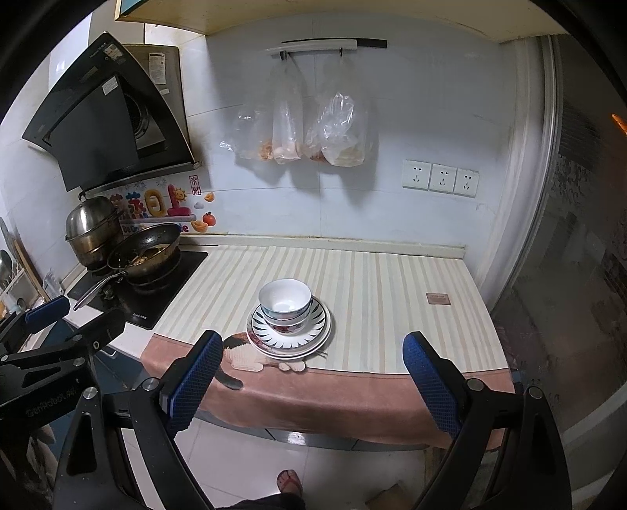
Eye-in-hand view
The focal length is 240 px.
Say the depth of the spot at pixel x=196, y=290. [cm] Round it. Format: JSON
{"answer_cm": 76}
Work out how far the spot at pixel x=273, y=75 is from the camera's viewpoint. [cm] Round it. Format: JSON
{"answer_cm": 54}
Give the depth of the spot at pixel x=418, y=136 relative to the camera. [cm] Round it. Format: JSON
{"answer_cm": 62}
